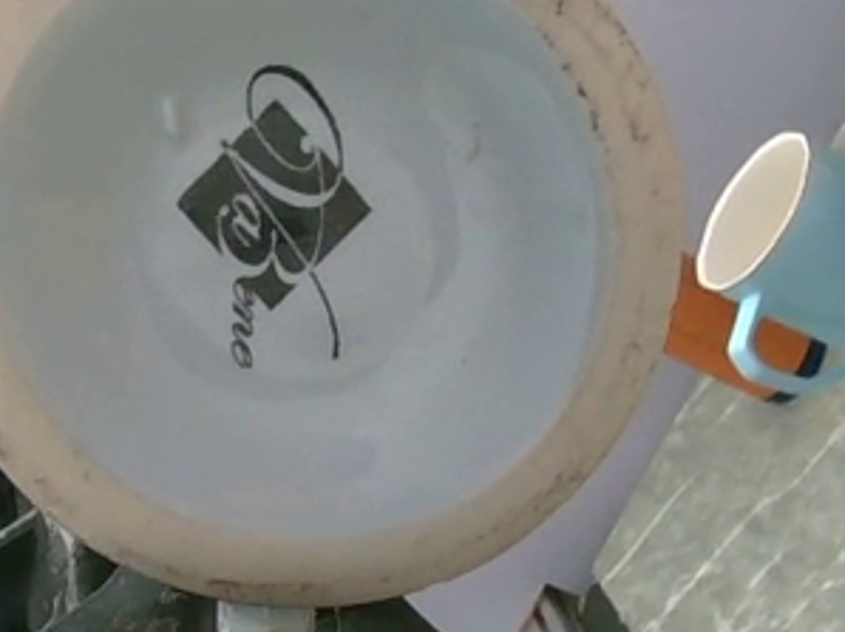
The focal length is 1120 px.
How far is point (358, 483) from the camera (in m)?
0.102
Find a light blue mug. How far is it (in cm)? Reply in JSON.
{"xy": [789, 247], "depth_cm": 48.9}
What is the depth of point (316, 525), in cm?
10.2
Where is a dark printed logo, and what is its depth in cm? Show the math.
Pixel: (273, 205)
Edge pixels: (213, 243), (355, 193)
Size in pixels = sqrt((355 - 213)**2 + (243 - 193)**2) = 151 px
True size ~ 1.3 cm
Depth = focal length * true size / size in pixels = 1120 * 1.3 / 151 = 9.6 cm
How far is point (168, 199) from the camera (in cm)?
10.0
